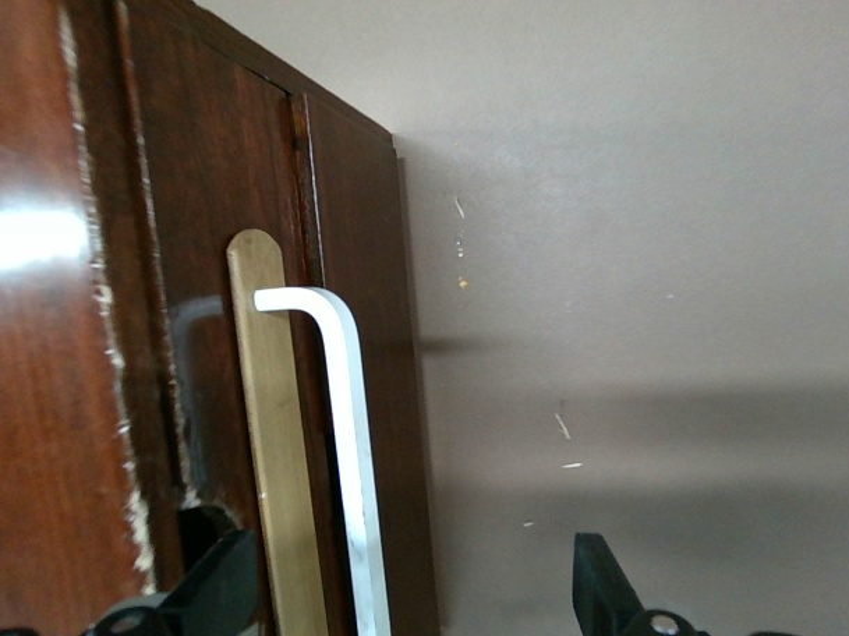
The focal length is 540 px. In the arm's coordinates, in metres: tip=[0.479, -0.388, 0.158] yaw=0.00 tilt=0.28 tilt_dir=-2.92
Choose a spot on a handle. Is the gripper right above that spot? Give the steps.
Handle: at (356, 460)
Where the gripper would land: (509, 402)
Offset right in the image ≈ -0.024 m
Offset up in the image ≈ 0.021 m (measured parallel to the ground, though from here the point appears below the landing spot)
Image right, in the arm's axes = (cos(yaw), sin(yaw)) = (cos(0.00), sin(0.00)) = (1.000, 0.000)
Image up, in the arm's axes = (-sin(yaw), cos(yaw)) = (0.000, 1.000)
Move = offset right * image right + offset up * image up = -0.024 * (1.000, 0.000) + 0.021 * (0.000, 1.000) = (-0.024, 0.021) m
Goal = tip + move = (0.479, -0.388) + (-0.024, 0.021) = (0.455, -0.367) m
Distance to move = sqrt((-0.024)^2 + 0.021^2) = 0.032 m
Lined up (within 0.02 m)? 0.032 >= 0.02, so no
